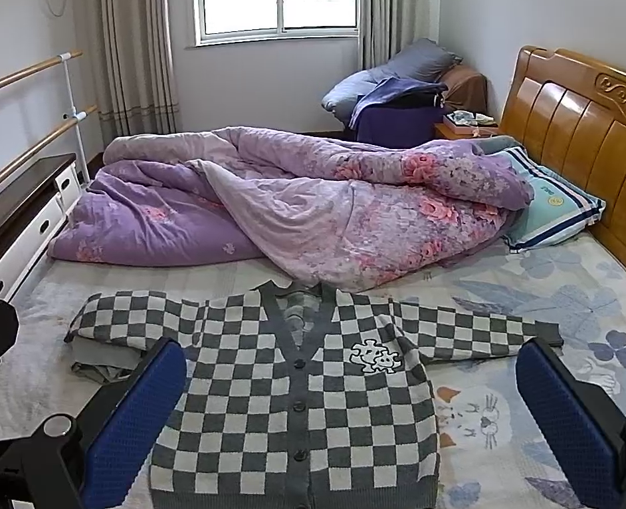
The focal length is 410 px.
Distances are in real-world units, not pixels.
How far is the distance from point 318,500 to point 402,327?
1.604 ft

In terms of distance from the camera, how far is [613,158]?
110.8 cm

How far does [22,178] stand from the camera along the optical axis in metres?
2.170

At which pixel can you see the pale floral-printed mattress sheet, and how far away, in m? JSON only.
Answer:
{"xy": [583, 326], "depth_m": 0.915}

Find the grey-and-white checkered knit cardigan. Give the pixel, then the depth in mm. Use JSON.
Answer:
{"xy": [297, 412], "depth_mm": 795}

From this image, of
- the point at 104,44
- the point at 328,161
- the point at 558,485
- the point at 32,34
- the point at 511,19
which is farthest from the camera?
the point at 104,44

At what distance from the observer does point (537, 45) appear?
1.668m

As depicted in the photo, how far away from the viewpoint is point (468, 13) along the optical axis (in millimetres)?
2429

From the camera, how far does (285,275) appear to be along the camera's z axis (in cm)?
118.6

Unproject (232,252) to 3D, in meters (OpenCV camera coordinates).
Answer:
(-0.245, -0.005, 1.241)

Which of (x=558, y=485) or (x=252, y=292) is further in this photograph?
(x=252, y=292)

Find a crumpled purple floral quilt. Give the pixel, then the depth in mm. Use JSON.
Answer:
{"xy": [284, 206], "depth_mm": 1255}

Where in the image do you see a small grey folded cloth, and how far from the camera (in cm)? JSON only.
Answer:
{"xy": [104, 359], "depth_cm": 84.6}

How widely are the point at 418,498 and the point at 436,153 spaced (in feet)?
3.181

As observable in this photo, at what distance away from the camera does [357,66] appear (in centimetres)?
320.5

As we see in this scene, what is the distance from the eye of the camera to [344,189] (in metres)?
1.295

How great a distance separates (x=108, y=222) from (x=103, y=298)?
0.431m

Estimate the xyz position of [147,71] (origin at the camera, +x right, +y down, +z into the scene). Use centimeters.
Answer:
(-145.0, -151.9, 305.4)

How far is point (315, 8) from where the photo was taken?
3.055 metres

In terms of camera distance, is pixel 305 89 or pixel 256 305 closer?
pixel 256 305

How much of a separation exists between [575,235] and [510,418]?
0.823 m
